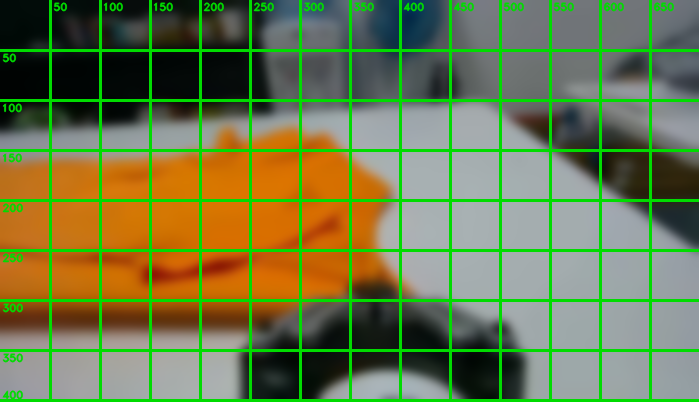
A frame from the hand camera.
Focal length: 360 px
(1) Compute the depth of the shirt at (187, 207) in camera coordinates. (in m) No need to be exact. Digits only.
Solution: 0.4
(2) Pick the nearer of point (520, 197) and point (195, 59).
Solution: point (520, 197)
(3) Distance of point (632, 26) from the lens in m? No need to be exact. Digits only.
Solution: 1.8
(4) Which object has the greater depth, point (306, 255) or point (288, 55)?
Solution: point (288, 55)
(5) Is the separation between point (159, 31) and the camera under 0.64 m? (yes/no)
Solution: no
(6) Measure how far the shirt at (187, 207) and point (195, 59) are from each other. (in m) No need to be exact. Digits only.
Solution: 1.6
